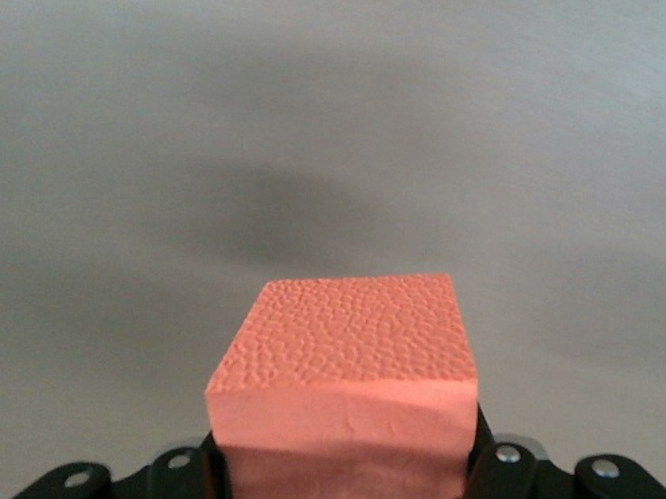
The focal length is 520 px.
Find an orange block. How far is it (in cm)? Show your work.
Location: (342, 393)
Edge pixels: (207, 404), (475, 404)
Size in the image = 475 − 207 = 268 px
Physical size ≈ 6.3 cm
Distance = focal length × physical size ÷ size in the image = 520 × 6.3 ÷ 268 = 12.2 cm
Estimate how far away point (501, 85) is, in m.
0.305
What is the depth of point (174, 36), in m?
0.318
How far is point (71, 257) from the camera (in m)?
0.371
